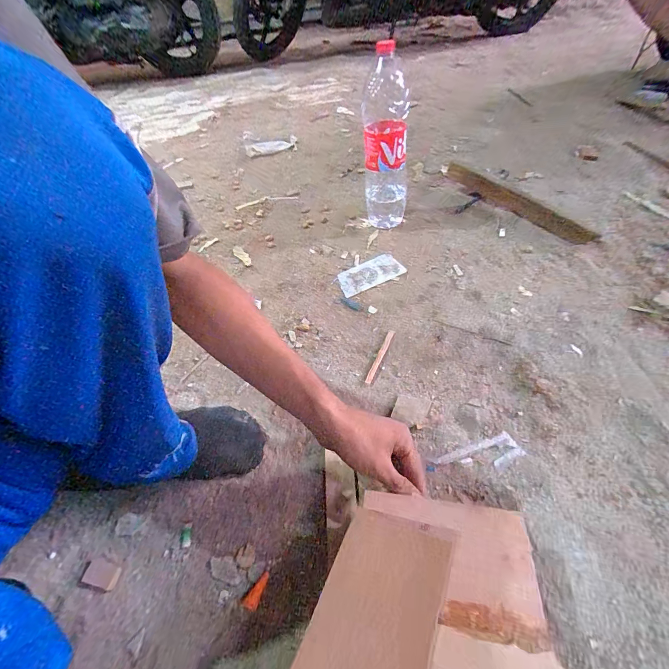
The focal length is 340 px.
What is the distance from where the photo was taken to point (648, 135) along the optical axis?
1182mm

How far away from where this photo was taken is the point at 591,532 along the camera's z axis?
364 millimetres

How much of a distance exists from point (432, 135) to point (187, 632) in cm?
130.3

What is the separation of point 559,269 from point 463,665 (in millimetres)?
636

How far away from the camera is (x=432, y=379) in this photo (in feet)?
1.671

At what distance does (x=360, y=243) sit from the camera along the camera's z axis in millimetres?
737

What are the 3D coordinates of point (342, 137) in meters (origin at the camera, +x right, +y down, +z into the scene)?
(0.031, -0.729, 1.240)

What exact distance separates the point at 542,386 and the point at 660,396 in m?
0.139

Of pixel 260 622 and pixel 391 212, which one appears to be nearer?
pixel 260 622

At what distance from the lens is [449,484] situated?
409 mm

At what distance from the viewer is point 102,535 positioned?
1.319 feet

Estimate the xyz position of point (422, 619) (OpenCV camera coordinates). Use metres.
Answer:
(0.069, 0.226, 0.266)

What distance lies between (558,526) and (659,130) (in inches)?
59.33

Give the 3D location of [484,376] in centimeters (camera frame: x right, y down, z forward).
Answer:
(22.9, 6.3, 51.0)

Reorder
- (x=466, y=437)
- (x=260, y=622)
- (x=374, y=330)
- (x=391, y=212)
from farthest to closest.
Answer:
(x=391, y=212), (x=374, y=330), (x=466, y=437), (x=260, y=622)

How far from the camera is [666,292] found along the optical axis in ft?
1.888

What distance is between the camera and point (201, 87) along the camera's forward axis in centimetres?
170.4

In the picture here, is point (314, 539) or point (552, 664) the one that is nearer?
point (552, 664)

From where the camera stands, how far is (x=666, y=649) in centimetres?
30.0

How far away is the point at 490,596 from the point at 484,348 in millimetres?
350

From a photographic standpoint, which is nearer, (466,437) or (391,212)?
(466,437)

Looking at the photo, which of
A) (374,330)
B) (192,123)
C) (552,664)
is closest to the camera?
(552,664)

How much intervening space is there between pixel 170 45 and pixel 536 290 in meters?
2.628
